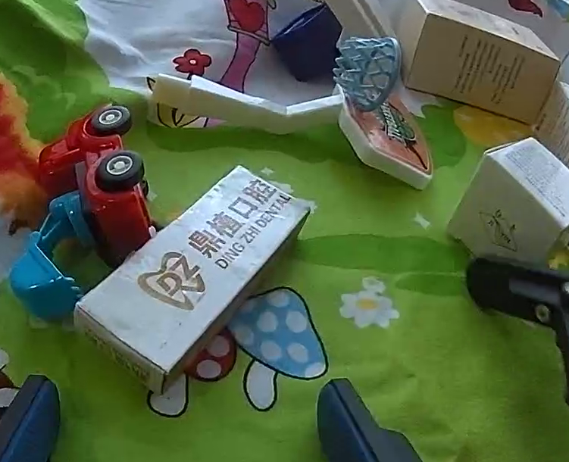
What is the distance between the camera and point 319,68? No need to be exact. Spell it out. twenty-four centimetres
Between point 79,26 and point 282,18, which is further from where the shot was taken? point 282,18
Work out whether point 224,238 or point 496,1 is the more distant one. point 496,1
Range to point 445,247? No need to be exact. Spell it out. eighteen centimetres
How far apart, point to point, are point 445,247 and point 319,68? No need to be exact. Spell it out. twelve centimetres
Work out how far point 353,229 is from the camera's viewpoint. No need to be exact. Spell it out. seventeen centimetres
